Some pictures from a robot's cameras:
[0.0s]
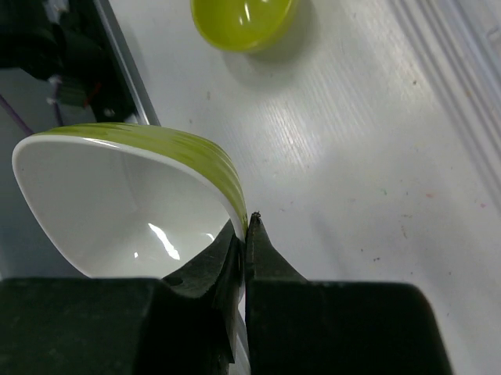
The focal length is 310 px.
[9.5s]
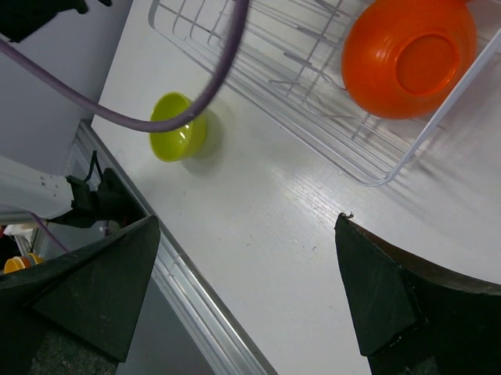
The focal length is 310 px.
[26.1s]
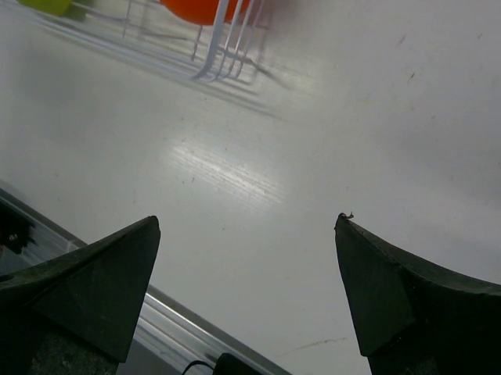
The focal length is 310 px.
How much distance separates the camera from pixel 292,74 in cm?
33.6
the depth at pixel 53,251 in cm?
52.9
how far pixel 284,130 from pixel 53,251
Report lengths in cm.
46.0
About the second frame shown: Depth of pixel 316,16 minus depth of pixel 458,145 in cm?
9.4
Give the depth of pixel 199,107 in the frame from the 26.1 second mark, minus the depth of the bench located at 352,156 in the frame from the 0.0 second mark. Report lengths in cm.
7.9
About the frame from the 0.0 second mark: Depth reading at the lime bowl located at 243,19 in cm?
32.6
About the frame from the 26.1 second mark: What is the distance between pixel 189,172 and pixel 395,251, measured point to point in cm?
33.4
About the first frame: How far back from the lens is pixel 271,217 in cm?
35.0
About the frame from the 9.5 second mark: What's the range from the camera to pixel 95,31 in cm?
69.0
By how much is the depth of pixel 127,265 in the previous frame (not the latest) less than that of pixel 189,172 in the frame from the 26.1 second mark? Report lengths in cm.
28.9
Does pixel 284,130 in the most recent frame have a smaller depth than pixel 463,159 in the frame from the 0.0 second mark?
No.
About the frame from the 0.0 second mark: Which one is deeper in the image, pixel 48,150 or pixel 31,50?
pixel 31,50
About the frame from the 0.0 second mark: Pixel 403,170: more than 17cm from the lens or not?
Yes.
